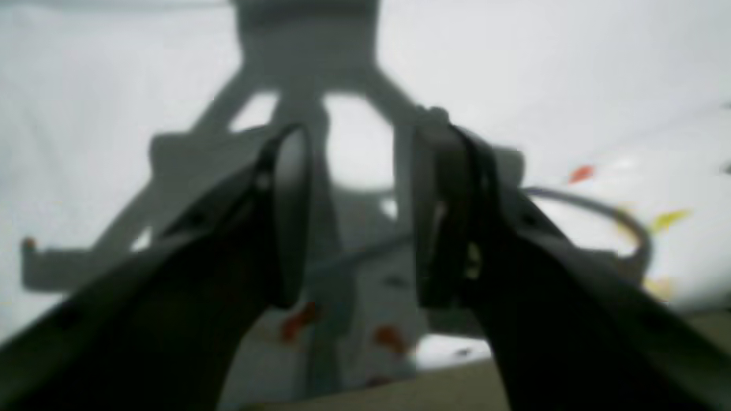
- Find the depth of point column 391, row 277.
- About 141 mm from the camera.
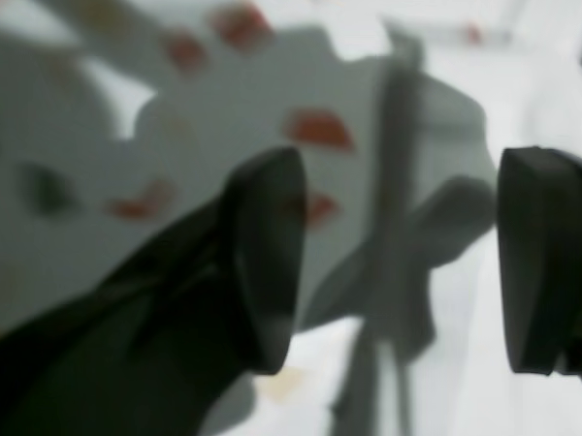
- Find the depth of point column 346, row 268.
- About 131 mm from the camera.
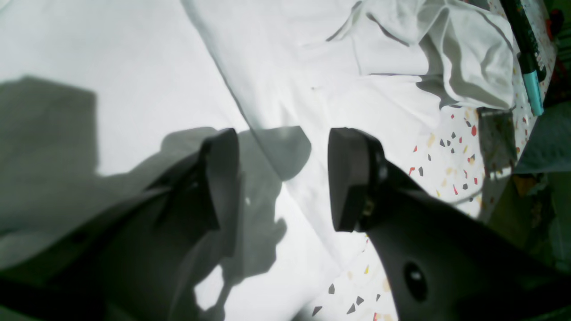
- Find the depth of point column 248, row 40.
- About 157 mm from the camera.
